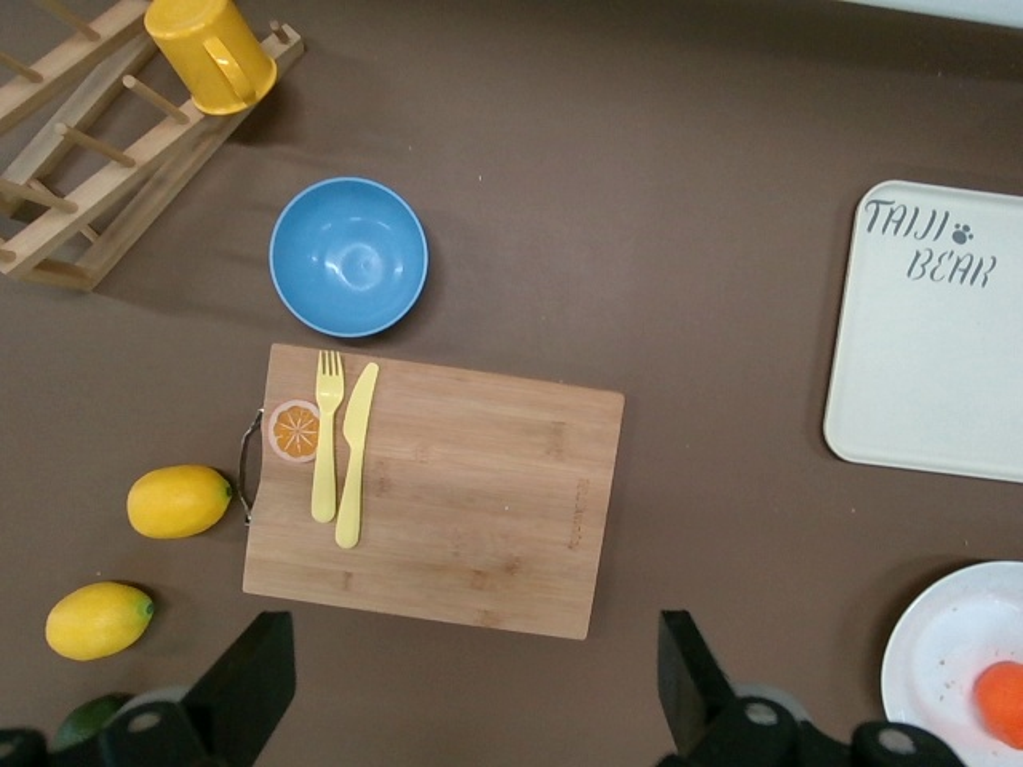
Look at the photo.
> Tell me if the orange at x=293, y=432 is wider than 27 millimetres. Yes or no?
yes
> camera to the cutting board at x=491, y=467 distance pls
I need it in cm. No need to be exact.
approx. 58 centimetres
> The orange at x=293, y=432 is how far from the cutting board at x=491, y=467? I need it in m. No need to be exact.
approx. 0.19 metres
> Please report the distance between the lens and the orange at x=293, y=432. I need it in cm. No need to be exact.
approx. 57 centimetres
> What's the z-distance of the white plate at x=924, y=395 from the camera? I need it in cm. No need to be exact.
approx. 59 centimetres
